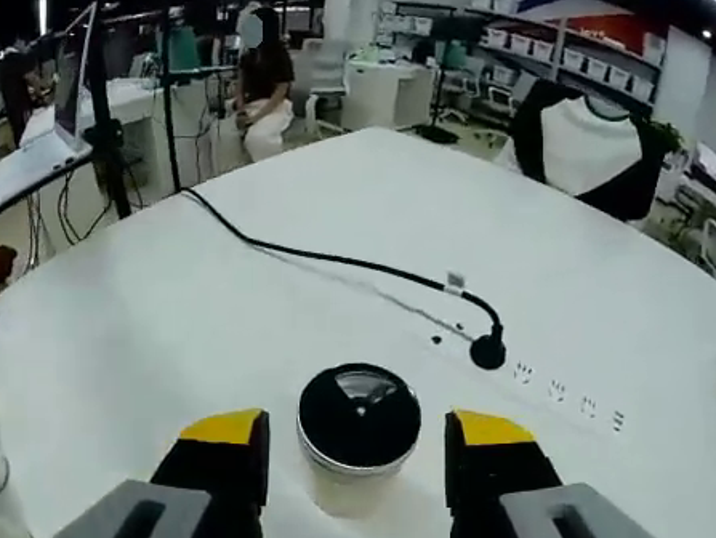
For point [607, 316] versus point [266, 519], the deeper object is point [607, 316].
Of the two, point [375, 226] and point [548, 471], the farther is point [375, 226].
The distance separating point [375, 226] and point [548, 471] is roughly 432 mm.
